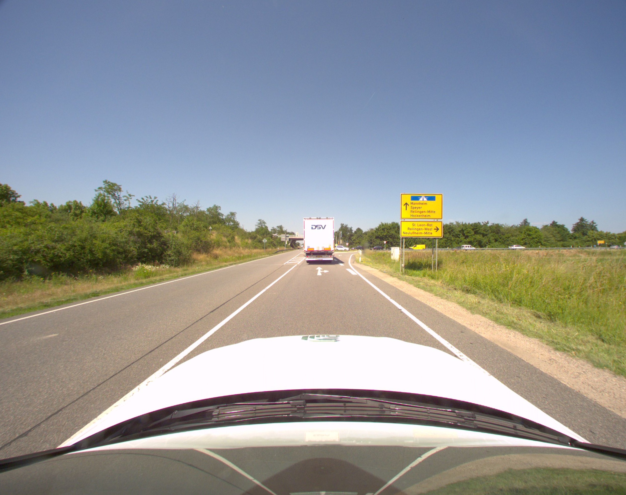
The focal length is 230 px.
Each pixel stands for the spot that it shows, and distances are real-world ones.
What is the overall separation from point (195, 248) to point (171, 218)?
77.5 feet

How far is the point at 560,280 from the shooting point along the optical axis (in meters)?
6.43

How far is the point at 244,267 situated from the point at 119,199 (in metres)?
32.9

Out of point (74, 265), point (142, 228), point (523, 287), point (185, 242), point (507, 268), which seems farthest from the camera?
point (185, 242)

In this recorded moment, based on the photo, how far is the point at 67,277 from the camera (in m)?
10.9

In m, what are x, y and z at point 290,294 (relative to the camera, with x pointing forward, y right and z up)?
(7.58, -0.88, -1.54)

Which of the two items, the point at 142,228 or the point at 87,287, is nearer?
the point at 87,287

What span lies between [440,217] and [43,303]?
1589 cm

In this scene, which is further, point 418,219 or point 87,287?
point 418,219

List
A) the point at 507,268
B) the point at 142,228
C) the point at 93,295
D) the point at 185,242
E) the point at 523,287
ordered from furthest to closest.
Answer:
the point at 185,242, the point at 142,228, the point at 507,268, the point at 93,295, the point at 523,287

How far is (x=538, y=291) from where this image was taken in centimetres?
591

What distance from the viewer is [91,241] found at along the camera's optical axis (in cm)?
1260

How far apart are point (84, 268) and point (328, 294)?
1355 centimetres

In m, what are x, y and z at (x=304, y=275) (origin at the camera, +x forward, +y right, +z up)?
(12.73, -0.69, -1.56)

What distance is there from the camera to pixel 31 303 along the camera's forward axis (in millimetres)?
6579

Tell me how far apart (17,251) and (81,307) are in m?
7.29

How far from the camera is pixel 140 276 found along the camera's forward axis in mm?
12216

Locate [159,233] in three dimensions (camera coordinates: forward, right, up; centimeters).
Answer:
(1970, -1327, 106)

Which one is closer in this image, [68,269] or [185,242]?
[68,269]

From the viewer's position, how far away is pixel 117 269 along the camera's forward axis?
1445 cm

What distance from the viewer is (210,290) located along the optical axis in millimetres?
8404

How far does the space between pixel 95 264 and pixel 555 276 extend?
21009 mm

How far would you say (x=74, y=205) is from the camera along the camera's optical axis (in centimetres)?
5813
